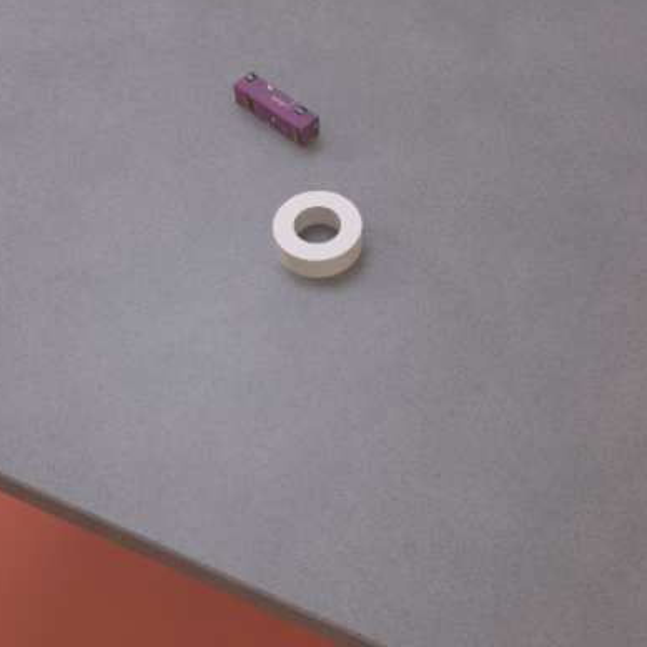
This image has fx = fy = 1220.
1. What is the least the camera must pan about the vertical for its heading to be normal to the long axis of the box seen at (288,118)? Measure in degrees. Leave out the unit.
43
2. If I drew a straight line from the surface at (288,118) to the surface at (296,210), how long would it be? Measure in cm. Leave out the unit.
8.3
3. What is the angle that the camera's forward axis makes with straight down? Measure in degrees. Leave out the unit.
34
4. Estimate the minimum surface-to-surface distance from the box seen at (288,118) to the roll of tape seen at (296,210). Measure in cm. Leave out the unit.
5.6
